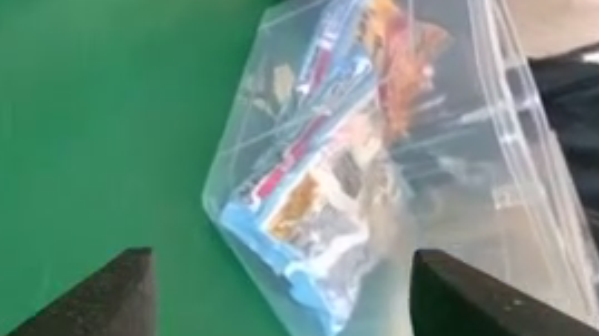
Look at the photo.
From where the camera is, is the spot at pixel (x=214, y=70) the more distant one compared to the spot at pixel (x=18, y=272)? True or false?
true
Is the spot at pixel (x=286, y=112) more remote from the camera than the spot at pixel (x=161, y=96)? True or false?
true
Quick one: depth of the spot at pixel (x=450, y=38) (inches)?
approximately 14.2 inches
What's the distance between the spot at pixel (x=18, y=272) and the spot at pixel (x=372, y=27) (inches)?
approximately 10.1 inches
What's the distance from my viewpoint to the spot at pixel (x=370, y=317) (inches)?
approximately 16.2 inches
